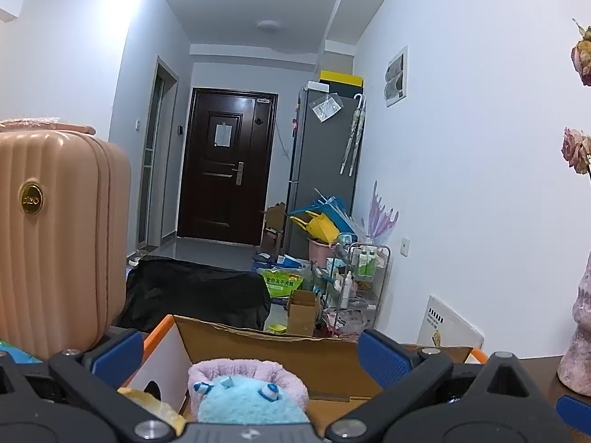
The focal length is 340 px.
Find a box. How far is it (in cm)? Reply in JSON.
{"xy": [302, 309], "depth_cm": 197.4}
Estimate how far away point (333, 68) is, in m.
3.155
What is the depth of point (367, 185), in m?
2.390
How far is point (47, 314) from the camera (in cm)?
26.4
